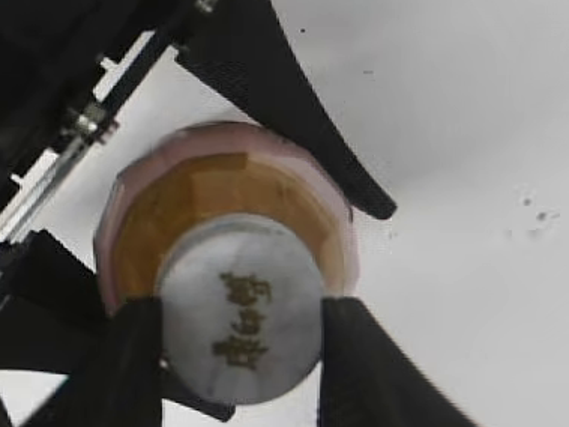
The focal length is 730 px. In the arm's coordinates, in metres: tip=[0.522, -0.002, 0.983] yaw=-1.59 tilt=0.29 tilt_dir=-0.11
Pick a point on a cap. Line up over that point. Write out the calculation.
Cap: pixel (242, 308)
Where the gripper would land: (244, 357)
Offset right in the picture ≈ -0.001 m
Offset up in the picture ≈ 0.009 m
Picture right, in the arm's axes = (cos(yaw), sin(yaw)) = (cos(-1.59), sin(-1.59)) = (-0.019, -1.000)
Picture up, in the arm's axes = (-sin(yaw), cos(yaw)) = (1.000, -0.019)
Move = offset right · picture right + offset up · picture up = -0.001 · (-0.019, -1.000) + 0.009 · (1.000, -0.019) = (0.009, 0.001) m
New position = tip + move = (0.522, -0.002) + (0.009, 0.001) = (0.531, -0.001) m
Distance to move = √(0.009² + 0.001²) = 0.009 m
Lined up before moving (within 0.02 m)? 0.009 < 0.02, so yes
